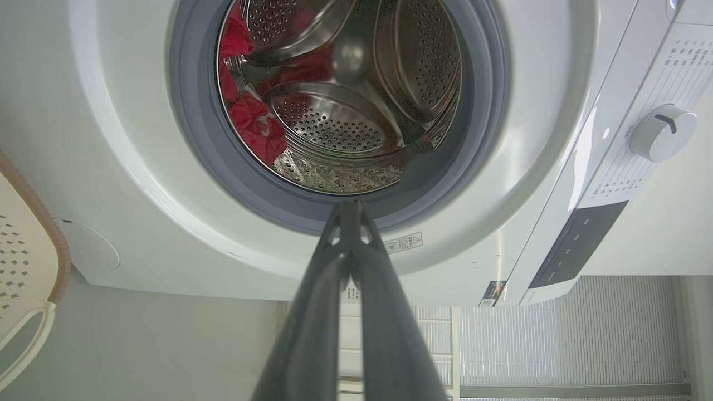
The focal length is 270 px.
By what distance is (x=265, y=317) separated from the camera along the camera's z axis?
4.617 feet

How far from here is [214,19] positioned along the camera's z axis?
0.848 ft

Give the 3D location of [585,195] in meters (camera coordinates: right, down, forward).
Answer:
(0.278, 0.005, 0.319)

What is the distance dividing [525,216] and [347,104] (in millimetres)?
484

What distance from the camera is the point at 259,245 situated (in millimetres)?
403

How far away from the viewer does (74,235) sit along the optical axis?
387 mm

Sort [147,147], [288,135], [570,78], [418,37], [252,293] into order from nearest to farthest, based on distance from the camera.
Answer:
1. [570,78]
2. [147,147]
3. [252,293]
4. [418,37]
5. [288,135]

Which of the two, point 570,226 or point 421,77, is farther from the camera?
point 421,77

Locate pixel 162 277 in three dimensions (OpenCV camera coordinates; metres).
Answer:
(-0.307, 0.138, 0.431)

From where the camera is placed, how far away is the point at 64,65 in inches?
9.86

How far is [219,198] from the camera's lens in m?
0.360

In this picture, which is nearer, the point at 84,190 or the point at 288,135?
the point at 84,190

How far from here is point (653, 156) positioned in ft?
0.876

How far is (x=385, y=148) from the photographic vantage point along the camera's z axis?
736 mm

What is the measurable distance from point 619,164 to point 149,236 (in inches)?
23.73

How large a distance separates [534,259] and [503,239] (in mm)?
70

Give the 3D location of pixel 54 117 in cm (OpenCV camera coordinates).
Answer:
(-32.7, -8.1, 28.2)

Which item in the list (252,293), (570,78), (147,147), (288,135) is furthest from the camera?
(288,135)

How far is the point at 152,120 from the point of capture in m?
0.301

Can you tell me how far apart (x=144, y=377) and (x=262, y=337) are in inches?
31.35

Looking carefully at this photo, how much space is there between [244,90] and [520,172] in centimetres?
58.6

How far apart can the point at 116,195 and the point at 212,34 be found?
235 mm
